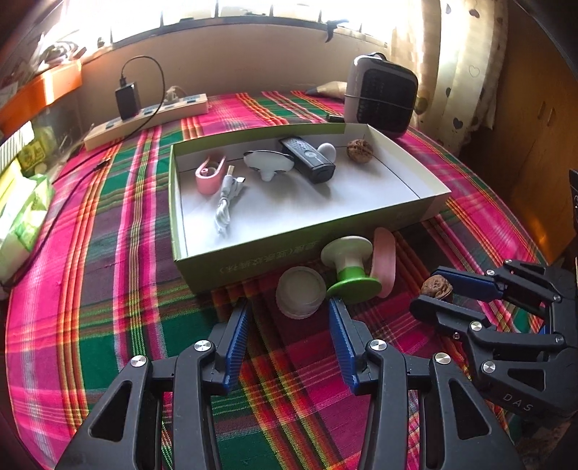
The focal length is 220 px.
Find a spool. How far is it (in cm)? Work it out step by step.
Position in the image: (346, 253)
Edge pixels: (342, 237), (357, 302)
Apparent span = √((357 − 342)² + (302 − 237)²) = 67 px
Real span ≈ 3.9 cm
Depth = focal length × real span ÷ apparent span = 220 × 3.9 ÷ 67 = 12.8 cm
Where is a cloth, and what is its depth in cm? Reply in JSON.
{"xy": [103, 296], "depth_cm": 11.6}
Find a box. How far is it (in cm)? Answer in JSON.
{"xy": [284, 219], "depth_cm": 17.2}
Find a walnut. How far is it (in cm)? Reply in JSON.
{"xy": [360, 150], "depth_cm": 22.2}
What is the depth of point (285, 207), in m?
0.18
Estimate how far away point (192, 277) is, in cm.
11.3
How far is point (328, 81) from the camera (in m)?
0.52
